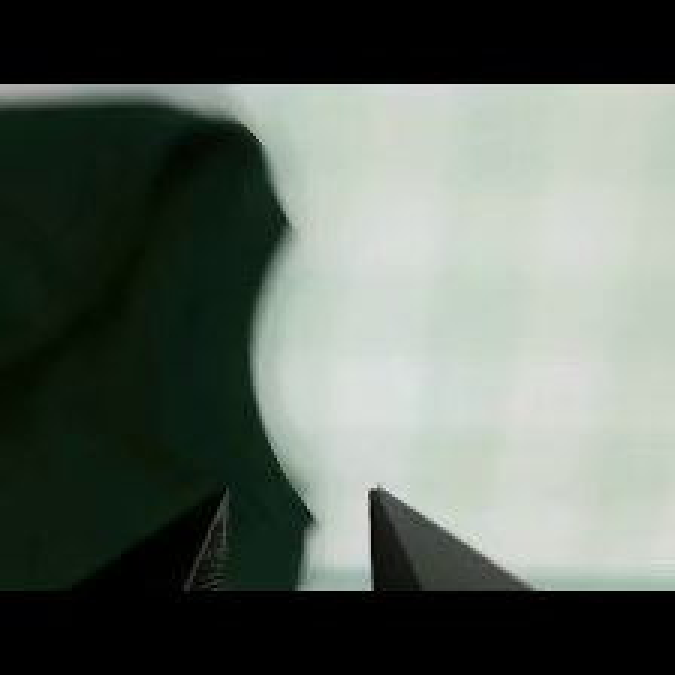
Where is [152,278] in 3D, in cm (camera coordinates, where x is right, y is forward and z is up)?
(-6.1, 30.1, 4.2)

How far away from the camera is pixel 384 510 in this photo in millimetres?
177

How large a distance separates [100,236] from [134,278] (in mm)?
22

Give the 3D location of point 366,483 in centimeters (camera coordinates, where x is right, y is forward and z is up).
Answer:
(3.7, 34.7, -5.4)

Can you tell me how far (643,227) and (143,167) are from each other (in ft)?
0.72

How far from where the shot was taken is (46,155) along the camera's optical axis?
29.1 centimetres

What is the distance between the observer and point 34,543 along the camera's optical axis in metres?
0.33

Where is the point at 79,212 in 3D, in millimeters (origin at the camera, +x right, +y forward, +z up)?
(-91, 296, 70)

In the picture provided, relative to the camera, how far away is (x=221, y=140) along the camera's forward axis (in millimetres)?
290

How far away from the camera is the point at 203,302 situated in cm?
30.6

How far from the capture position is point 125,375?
1.020ft

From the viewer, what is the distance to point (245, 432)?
1.060 feet

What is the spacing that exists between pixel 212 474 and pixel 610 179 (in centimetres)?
22.2

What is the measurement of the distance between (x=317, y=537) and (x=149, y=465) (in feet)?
0.31

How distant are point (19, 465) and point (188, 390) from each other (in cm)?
8.7

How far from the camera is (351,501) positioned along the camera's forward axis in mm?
350

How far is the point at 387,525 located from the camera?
0.17 m

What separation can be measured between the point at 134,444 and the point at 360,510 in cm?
11.8
